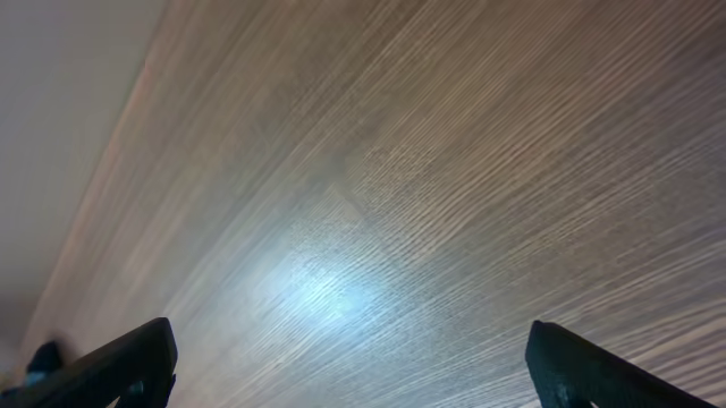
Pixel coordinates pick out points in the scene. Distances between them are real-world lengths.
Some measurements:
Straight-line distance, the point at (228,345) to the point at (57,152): 33.2 centimetres.
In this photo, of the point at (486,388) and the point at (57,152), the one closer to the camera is the point at (486,388).
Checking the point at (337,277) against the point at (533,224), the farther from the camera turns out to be the point at (337,277).
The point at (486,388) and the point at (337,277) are 14.2 centimetres apart.
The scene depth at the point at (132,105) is 45.6 centimetres.
